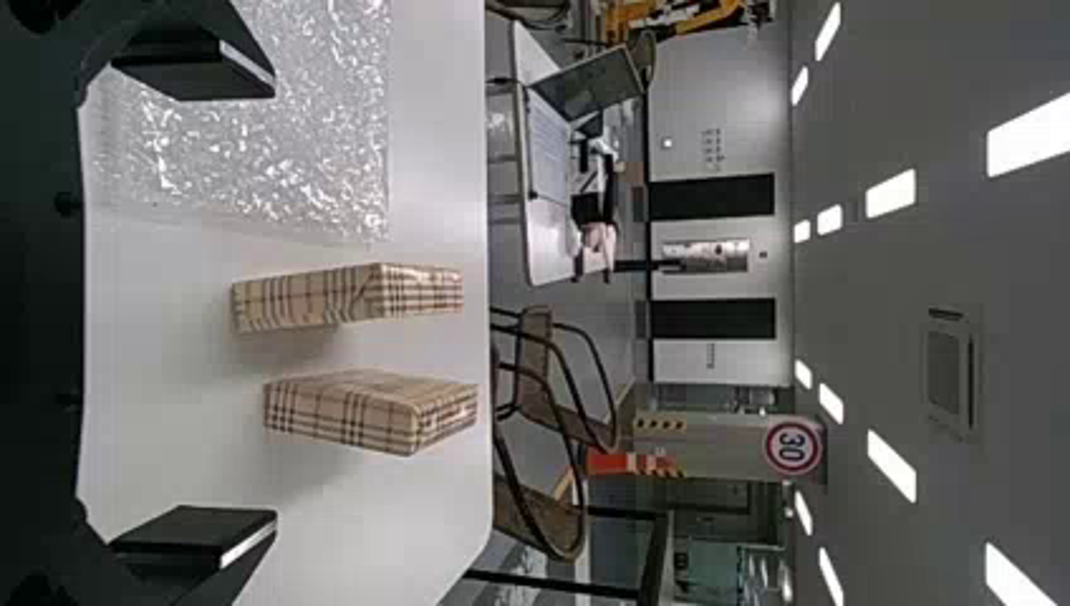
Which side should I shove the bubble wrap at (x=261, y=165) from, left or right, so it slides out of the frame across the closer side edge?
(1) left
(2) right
(2) right
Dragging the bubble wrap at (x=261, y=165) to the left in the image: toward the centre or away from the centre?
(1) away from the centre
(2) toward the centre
(1) away from the centre
